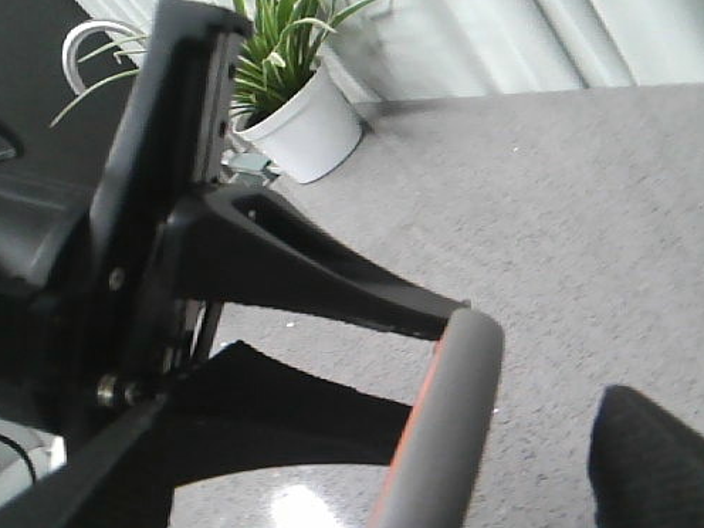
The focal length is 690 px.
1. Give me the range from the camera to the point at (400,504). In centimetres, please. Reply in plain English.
Seen from the camera, the point at (400,504) lies at a depth of 8.3 cm.
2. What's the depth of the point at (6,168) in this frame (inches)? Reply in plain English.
The z-distance from the camera to the point at (6,168) is 7.0 in.
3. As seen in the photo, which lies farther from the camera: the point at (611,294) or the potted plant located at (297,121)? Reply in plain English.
From the camera's viewpoint, the farther of the point at (611,294) and the potted plant located at (297,121) is the potted plant located at (297,121).
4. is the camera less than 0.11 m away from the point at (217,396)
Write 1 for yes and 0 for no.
0
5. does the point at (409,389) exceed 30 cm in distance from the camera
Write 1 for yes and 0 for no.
1
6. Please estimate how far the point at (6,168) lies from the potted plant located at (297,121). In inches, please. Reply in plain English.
The estimated distance from the potted plant located at (297,121) to the point at (6,168) is 34.3 in.
